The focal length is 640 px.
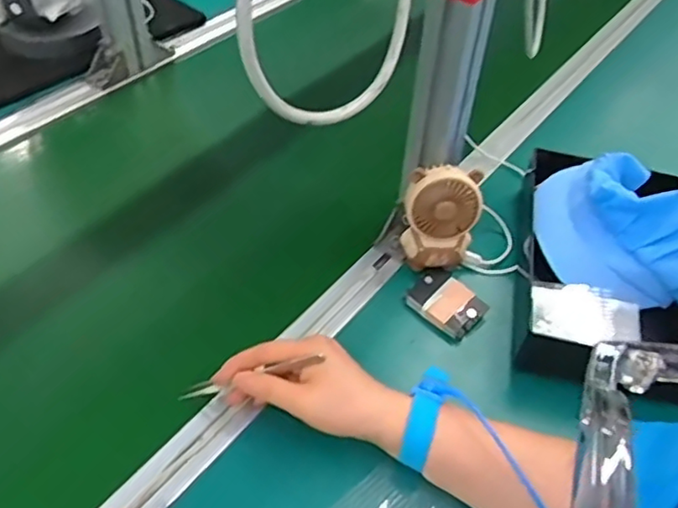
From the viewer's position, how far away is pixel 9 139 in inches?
29.84

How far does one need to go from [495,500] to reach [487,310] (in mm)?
198

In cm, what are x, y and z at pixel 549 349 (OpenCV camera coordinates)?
(17.8, 8.1, 53.4)

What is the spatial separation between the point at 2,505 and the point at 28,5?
0.598m

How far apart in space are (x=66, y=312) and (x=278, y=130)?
1.061ft

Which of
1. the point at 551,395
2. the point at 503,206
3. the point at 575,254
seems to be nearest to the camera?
the point at 551,395

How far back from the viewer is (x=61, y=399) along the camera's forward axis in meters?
0.758

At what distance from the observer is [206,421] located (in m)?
0.524

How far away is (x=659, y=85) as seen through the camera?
79.2 cm

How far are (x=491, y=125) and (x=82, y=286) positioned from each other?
0.657m

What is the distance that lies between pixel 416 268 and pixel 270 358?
21.1cm

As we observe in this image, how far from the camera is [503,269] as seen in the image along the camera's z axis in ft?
2.147

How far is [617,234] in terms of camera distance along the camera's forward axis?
0.615 meters

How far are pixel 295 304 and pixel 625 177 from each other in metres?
0.403

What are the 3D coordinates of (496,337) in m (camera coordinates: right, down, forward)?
(0.152, 0.080, 0.611)

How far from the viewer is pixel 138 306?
2.546 feet

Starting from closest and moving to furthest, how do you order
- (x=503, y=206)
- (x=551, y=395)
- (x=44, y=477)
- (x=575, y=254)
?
1. (x=551, y=395)
2. (x=575, y=254)
3. (x=44, y=477)
4. (x=503, y=206)

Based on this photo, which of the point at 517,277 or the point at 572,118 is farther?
the point at 572,118

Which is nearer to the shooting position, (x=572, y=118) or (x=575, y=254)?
(x=575, y=254)

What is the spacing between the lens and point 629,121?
905mm

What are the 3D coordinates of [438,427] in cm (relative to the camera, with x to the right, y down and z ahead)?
(7.7, 13.4, 49.4)

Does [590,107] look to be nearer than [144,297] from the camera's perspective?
No

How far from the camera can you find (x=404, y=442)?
496 millimetres
